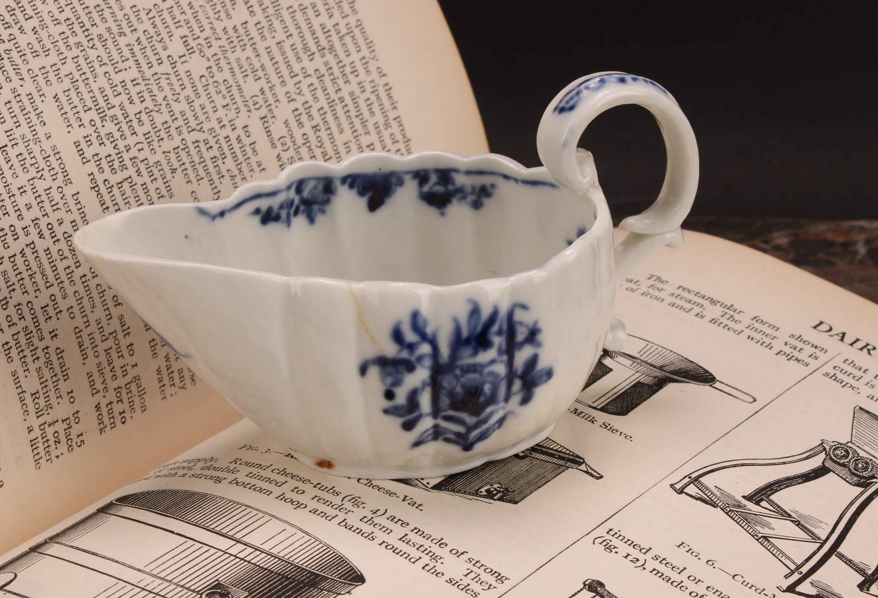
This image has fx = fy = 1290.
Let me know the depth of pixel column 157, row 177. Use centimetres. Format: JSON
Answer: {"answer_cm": 25}
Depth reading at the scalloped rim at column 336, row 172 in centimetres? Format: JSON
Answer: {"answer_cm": 24}
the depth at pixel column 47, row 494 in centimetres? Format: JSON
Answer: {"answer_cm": 24}
